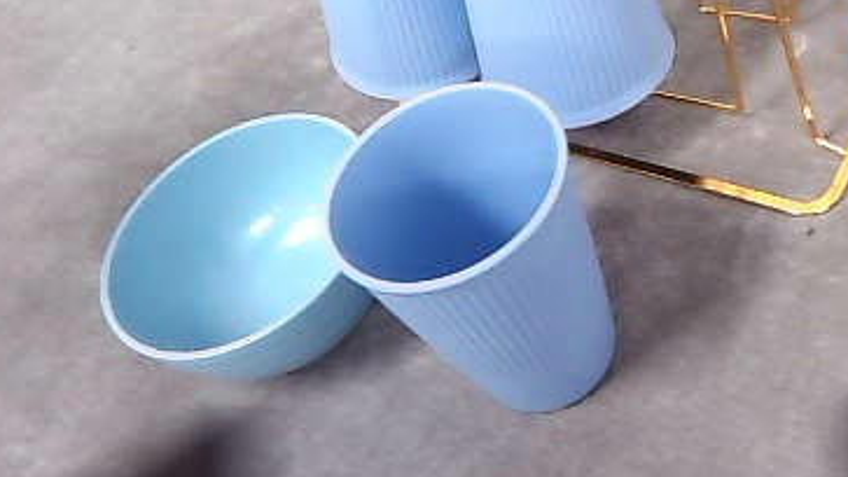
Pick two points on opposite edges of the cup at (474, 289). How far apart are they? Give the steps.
Physical span ≈ 11.4 cm
Edges: (423, 96), (505, 404)
Span in pixels = √((505 - 423)² + (404 - 96)²) = 319 px
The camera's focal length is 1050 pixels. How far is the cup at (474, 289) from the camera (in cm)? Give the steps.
Depth = focal length · physical span / span in pixels = 1050 · 11.4 / 319 = 37.5 cm
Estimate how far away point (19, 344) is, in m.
0.50
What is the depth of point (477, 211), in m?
0.38
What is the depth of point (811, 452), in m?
0.35
